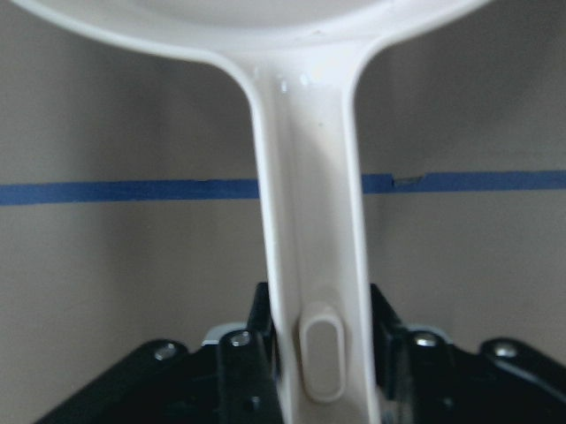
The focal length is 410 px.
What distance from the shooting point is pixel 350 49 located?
15.2 centimetres

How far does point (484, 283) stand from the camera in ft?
0.706

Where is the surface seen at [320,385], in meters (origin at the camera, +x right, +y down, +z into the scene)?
(0.012, 0.064, 0.149)

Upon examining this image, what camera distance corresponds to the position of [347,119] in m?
0.150

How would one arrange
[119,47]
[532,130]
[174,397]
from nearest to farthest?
[174,397] → [119,47] → [532,130]

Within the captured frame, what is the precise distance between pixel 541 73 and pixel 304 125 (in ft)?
0.411

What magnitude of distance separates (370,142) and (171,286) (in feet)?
0.398

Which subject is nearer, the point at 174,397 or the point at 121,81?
the point at 174,397

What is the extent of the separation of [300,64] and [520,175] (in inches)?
5.03

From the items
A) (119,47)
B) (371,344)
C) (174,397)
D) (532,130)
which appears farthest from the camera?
(532,130)

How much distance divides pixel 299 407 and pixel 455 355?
69mm

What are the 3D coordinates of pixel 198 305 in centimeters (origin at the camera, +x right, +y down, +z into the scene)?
(-4.5, 4.8, 20.8)

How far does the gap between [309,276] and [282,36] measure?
9.3 centimetres

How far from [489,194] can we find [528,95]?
0.163 ft

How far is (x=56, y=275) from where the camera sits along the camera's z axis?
0.200 meters

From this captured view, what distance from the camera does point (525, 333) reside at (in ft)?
0.733

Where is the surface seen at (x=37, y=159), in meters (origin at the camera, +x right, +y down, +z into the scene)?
(-0.114, -0.024, 0.187)

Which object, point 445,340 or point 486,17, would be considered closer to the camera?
point 445,340

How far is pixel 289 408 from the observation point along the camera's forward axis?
5.74 inches

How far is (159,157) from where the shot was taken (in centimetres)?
19.0

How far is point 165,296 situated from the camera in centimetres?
20.6

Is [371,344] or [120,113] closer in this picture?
[371,344]

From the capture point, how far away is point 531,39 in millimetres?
188
